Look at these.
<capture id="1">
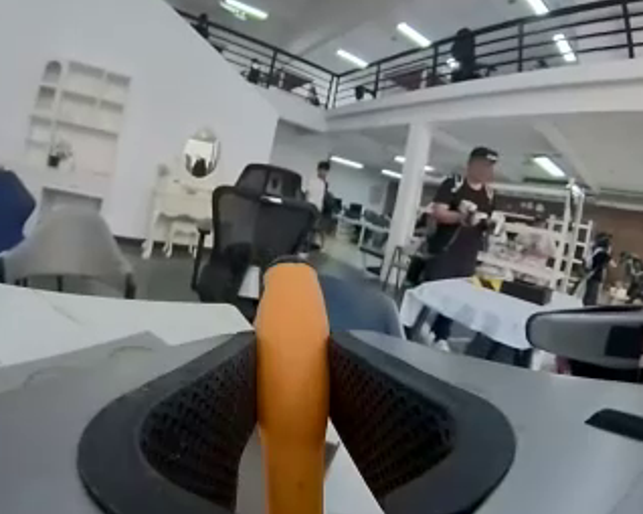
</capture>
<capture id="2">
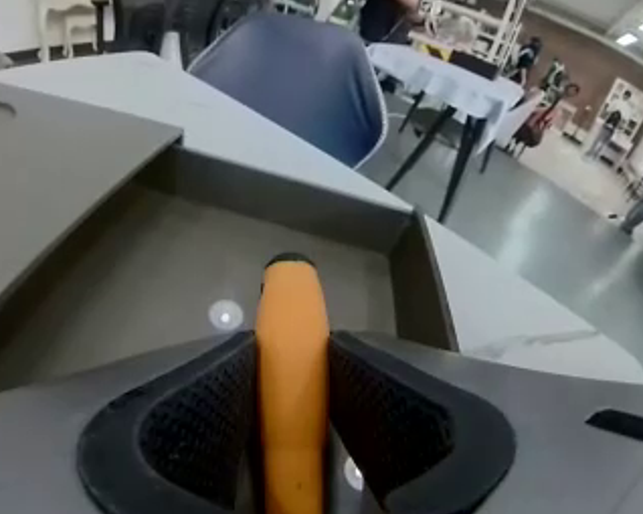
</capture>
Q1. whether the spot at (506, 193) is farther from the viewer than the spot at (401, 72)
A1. yes

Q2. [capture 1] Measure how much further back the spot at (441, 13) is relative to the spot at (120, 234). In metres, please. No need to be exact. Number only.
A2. 2.0

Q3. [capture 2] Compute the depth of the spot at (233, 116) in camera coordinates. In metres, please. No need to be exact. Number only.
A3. 0.3

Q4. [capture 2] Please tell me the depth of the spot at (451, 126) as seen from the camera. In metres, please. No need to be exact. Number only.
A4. 1.3

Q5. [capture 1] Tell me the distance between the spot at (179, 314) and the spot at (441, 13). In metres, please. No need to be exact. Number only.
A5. 7.3

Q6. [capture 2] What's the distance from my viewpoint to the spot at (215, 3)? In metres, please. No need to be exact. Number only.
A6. 0.9

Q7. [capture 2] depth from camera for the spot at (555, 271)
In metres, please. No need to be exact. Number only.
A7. 1.7

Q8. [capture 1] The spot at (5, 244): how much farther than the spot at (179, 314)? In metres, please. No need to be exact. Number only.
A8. 0.5

